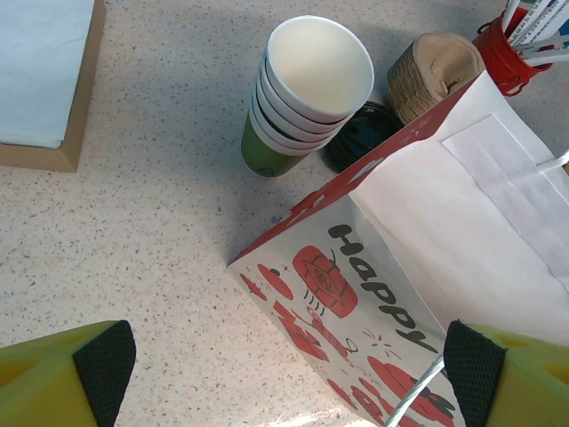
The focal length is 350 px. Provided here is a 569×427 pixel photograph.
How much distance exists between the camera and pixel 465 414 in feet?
0.28

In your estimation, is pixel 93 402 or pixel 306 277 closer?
pixel 93 402

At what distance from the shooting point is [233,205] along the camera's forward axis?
39.0 cm

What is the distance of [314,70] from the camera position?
11.74 inches

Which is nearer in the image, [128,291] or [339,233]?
[339,233]

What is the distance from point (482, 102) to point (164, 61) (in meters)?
0.36

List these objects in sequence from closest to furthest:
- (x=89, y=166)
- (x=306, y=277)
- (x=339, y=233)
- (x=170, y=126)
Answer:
(x=339, y=233) → (x=306, y=277) → (x=89, y=166) → (x=170, y=126)

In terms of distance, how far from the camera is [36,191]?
333 mm

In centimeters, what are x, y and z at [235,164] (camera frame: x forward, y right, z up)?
(40.4, -5.7, 5.7)

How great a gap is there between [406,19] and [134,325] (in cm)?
59.4

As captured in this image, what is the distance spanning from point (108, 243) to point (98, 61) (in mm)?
207

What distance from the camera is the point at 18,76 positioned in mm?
300

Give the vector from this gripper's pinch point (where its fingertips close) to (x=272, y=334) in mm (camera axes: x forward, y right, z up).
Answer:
(274, -14, -95)

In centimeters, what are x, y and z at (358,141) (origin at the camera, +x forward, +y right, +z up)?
(41.7, 9.0, 8.6)

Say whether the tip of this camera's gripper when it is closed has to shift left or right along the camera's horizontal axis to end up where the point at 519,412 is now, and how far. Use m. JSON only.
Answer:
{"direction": "right", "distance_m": 0.043}

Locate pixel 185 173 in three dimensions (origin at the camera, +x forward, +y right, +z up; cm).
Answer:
(38.3, -11.0, 4.4)

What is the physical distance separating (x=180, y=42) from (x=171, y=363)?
367 mm

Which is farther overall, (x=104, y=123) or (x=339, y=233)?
(x=104, y=123)

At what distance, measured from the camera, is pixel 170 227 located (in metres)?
0.36

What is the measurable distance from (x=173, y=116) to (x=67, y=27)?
0.410 ft

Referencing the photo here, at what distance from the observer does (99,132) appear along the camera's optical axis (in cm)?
36.6

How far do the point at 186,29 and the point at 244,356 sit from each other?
15.43 inches

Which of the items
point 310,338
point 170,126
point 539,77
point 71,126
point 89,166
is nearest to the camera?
point 310,338

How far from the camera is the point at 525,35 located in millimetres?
473

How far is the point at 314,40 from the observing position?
280 millimetres

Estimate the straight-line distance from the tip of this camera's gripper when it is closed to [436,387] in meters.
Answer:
0.12

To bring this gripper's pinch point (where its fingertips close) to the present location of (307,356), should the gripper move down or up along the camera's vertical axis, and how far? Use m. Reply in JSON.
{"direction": "down", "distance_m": 0.110}
